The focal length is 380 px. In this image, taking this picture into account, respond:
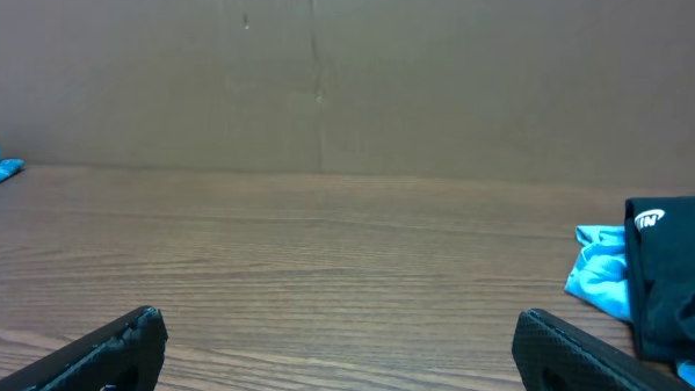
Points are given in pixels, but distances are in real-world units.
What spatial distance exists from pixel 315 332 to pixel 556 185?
46.2 cm

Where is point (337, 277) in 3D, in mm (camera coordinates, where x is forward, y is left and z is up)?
(402, 11, -87)

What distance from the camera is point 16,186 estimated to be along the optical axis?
2.042 feet

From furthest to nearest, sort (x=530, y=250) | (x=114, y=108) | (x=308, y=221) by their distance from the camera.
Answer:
(x=114, y=108) → (x=308, y=221) → (x=530, y=250)

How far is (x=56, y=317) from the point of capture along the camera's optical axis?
0.352 m

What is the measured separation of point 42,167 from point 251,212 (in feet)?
1.584

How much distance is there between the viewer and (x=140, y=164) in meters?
0.684

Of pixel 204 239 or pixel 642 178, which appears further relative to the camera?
pixel 642 178

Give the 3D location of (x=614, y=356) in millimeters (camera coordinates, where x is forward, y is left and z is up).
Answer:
(67, -47, -28)

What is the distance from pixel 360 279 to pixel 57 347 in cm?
28.0

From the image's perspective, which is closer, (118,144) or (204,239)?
(204,239)

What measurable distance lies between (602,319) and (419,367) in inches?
7.15

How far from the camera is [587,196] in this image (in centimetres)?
55.7

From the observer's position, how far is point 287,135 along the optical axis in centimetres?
62.5

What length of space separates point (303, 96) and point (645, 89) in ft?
1.608

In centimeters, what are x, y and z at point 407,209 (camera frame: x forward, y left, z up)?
(53.3, -8.5, -1.9)

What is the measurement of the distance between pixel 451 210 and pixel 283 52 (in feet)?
1.119

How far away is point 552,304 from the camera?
0.364 m

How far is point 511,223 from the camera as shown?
0.498 meters

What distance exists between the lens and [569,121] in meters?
0.560

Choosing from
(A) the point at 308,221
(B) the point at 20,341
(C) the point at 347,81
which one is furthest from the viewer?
(C) the point at 347,81

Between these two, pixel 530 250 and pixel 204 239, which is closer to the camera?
pixel 530 250

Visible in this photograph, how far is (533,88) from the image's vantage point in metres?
0.546
